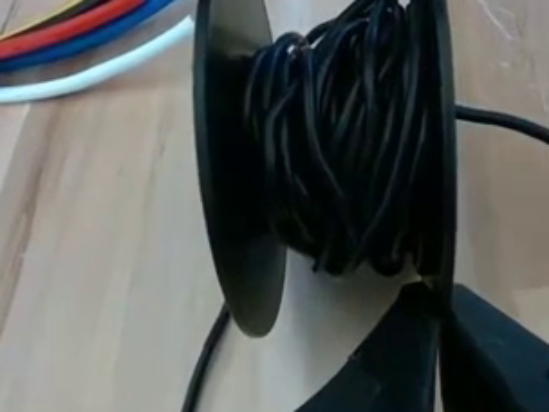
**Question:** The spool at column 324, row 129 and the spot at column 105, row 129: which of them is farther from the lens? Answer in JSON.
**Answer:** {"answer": "spot at column 105, row 129"}

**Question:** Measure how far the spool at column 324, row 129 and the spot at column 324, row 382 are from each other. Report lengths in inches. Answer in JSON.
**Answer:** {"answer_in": 2.1}

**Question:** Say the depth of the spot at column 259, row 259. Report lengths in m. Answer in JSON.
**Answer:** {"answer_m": 0.108}

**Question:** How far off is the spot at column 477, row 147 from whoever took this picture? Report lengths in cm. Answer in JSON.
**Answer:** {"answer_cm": 14.0}

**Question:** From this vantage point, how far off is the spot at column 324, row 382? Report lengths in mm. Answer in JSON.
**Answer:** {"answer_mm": 120}

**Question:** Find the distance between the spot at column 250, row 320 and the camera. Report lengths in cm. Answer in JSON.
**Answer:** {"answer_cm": 10.5}

